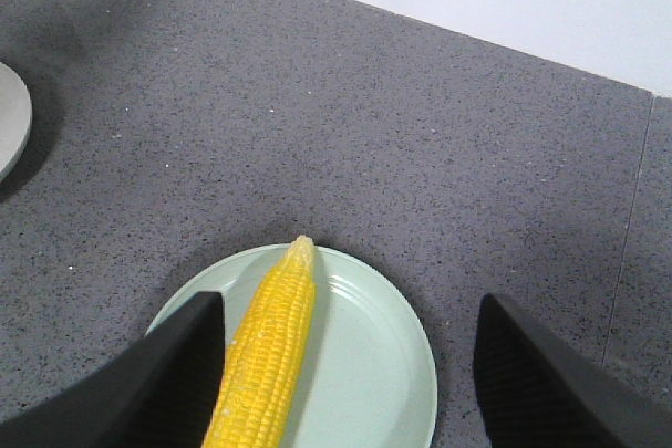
Could a small leftward step, from the camera's view, help line the gripper up with the cob near (267, 348)? Yes.
If the cob near (267, 348) were pushed farther away from the gripper in the camera view, which side of the gripper would it end up on, left or right? Left.
